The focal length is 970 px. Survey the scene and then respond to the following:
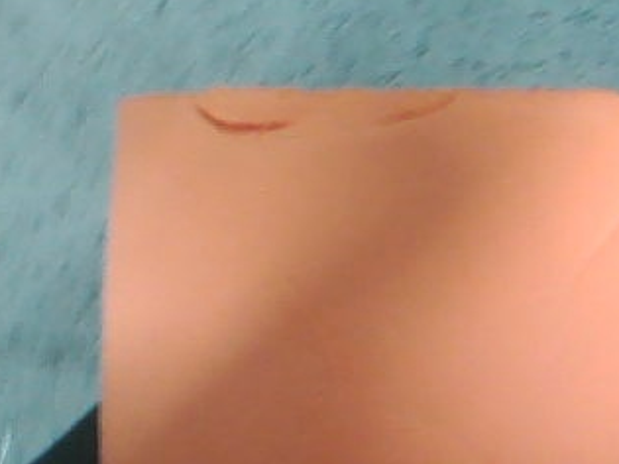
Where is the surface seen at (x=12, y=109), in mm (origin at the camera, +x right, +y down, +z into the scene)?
(-78, -32, 264)

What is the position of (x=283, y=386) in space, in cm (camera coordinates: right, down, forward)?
(-0.2, 1.4, 9.0)

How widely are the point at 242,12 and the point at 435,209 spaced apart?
181 millimetres

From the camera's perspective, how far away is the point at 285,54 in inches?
10.20

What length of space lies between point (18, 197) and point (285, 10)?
85mm

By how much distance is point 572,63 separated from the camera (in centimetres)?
25.0

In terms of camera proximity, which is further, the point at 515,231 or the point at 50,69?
the point at 50,69

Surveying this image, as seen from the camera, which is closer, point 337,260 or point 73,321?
point 337,260

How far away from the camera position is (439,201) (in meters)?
0.094

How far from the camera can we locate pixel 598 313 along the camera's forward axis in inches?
3.56

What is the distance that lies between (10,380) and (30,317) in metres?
0.016

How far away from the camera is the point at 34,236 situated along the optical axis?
0.255m

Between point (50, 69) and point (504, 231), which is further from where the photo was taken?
point (50, 69)

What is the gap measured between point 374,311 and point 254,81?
175 millimetres

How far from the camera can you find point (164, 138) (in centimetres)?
9.6

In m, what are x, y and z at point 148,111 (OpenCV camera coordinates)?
(-0.016, -0.012, 0.097)

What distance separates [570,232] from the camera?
0.093m

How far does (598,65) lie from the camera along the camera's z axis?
24.9 cm

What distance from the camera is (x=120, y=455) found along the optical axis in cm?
8.9
